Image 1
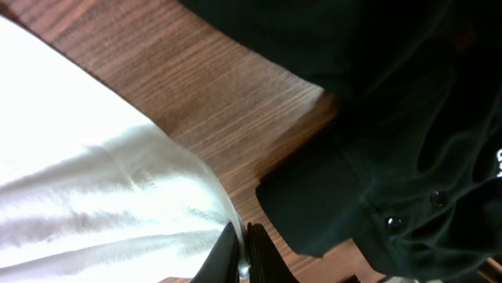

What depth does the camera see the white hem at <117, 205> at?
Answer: It's roughly 14.2 cm from the lens.
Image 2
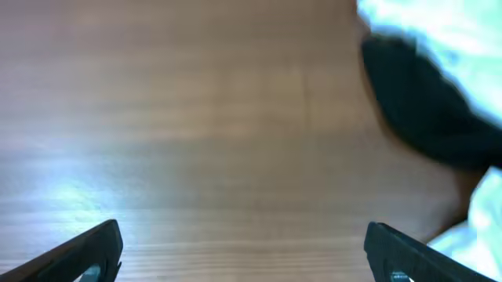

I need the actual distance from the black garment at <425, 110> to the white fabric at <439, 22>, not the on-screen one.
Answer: Just about 16.0 cm.
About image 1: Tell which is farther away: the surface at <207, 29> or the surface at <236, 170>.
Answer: The surface at <236, 170> is further.
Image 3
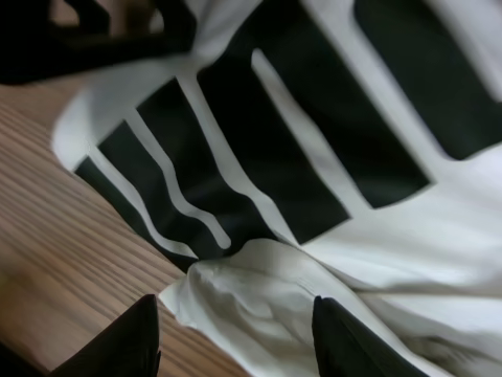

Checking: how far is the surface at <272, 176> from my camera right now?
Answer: Looks like 16.5 cm.
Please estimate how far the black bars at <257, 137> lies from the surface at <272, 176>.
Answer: It's about 2.0 cm.
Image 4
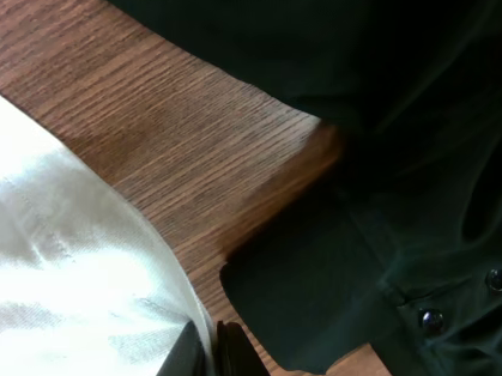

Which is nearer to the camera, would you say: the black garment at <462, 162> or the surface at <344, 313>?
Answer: I'd say the black garment at <462, 162>.
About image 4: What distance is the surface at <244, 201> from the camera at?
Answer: Depth: 15.7 cm.
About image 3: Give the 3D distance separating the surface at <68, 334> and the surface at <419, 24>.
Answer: About 31.3 cm.
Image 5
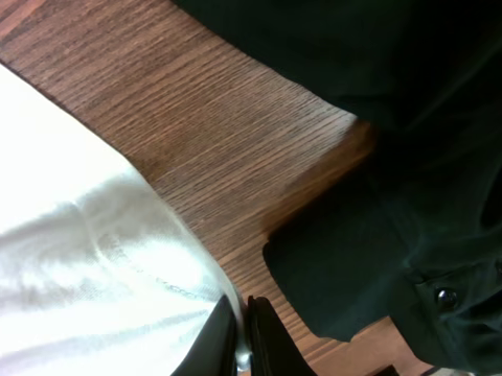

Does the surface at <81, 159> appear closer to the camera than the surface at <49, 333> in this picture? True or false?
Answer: true
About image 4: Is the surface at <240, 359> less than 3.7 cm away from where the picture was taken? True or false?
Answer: false
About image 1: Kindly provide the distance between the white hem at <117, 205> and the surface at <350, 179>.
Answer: My estimate is 13.3 cm.
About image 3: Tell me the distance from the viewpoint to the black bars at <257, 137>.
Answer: I'd estimate 16.3 cm.
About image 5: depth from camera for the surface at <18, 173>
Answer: About 11.8 cm.
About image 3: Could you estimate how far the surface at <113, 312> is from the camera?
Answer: 24.5 cm, roughly.
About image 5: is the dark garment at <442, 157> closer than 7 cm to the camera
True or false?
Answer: false
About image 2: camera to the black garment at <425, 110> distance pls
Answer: The black garment at <425, 110> sits about 30.1 cm away.
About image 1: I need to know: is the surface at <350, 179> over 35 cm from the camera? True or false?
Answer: false
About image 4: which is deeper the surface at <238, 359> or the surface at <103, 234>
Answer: The surface at <103, 234> is more distant.
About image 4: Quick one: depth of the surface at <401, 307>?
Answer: I'd say 19.8 cm.
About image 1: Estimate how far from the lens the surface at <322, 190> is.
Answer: Maybe 15.1 cm.
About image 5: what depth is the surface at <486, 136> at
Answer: 12.9 cm or so.
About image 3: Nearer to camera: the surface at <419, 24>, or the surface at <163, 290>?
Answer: The surface at <419, 24>, it seems.
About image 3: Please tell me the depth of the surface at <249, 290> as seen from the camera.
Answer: It's about 18.3 cm away.
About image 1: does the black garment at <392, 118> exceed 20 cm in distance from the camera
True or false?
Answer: false
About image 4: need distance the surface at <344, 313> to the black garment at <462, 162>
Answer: It's about 7.4 cm.
